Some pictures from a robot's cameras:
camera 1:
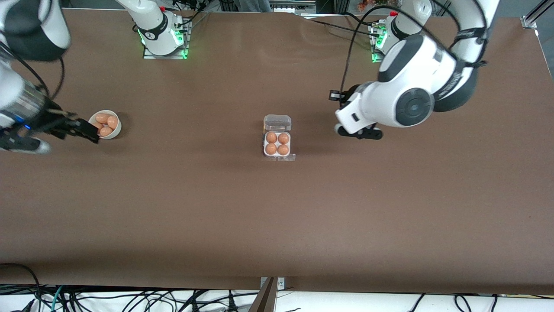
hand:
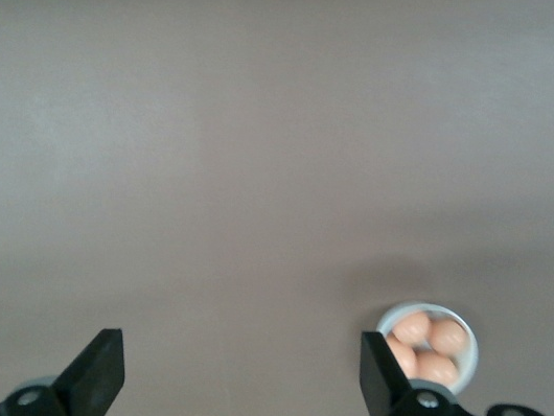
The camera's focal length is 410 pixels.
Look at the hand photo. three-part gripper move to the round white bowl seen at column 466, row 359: 9.7 inches right, then 6.8 inches down, then 11.6 inches forward
